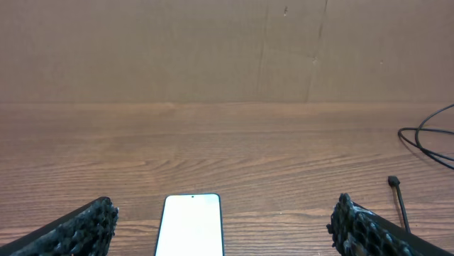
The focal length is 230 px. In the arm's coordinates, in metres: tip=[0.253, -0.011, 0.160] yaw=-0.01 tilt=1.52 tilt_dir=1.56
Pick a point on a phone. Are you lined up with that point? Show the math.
Phone: pixel (189, 237)
Where the gripper would land, going straight down: below the image
Offset right in the image ~ -0.034 m
Offset up in the image ~ 0.103 m
Image right, in the arm's axes = (cos(yaw), sin(yaw)) = (cos(-0.01), sin(-0.01)) = (1.000, -0.010)
Image up, in the arm's axes = (-sin(yaw), cos(yaw)) = (0.010, 1.000)
Move = offset right * image right + offset up * image up = -0.034 * (1.000, -0.010) + 0.103 * (0.010, 1.000) = (-0.033, 0.103) m
Target = tip + move = (0.253, -0.011) + (-0.033, 0.103) = (0.220, 0.092) m
Distance to move = sqrt((-0.033)**2 + 0.103**2) = 0.108 m
Lined up (within 0.02 m)? 0.108 >= 0.02, so no
